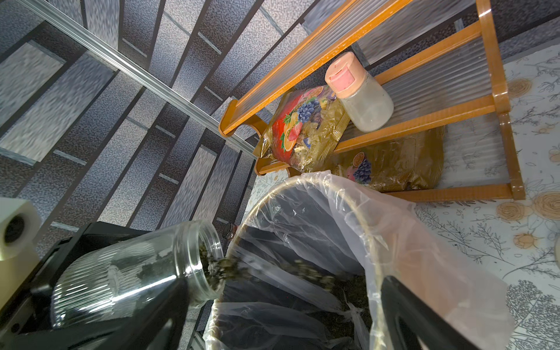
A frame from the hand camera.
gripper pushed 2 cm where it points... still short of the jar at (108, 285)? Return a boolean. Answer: true
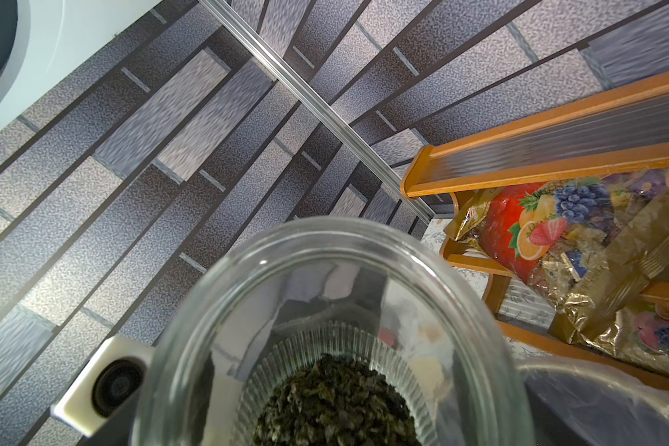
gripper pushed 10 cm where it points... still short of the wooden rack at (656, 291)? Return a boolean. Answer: true
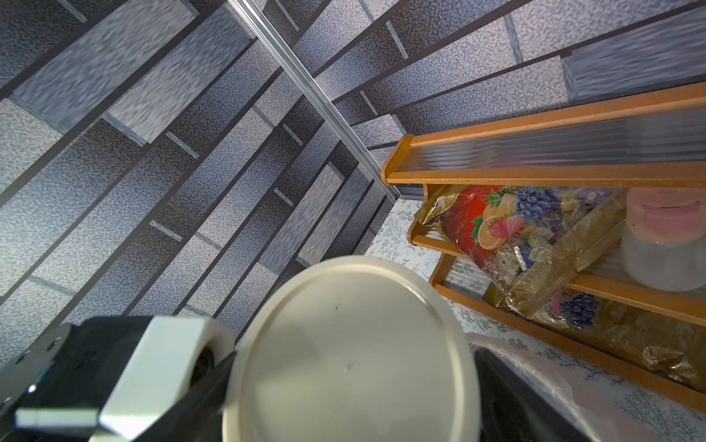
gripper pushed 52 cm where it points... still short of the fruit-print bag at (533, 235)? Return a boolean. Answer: false
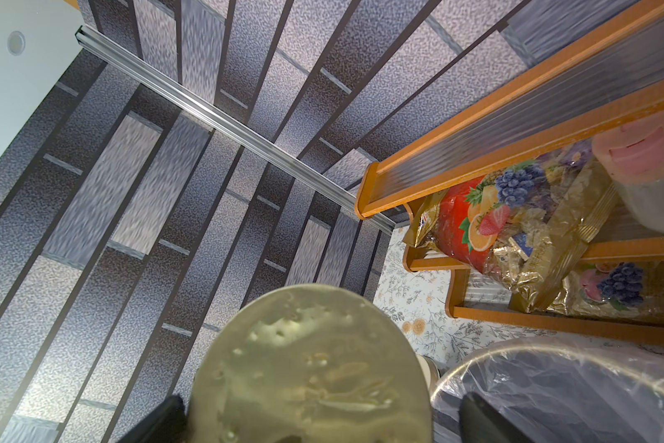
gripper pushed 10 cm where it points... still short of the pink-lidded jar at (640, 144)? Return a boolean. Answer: true
